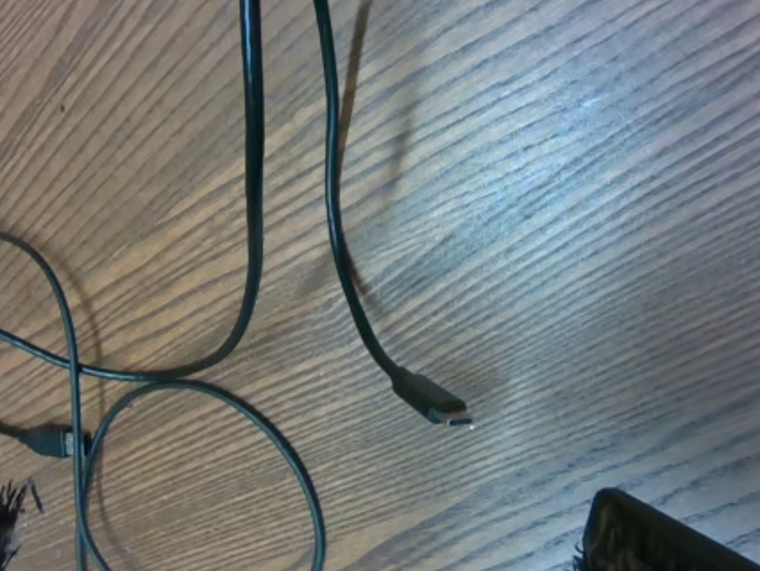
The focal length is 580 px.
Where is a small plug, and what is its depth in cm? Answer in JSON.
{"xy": [437, 403], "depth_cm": 22.2}
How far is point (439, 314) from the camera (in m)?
0.219
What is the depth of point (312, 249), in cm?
24.0
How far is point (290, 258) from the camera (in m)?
0.245
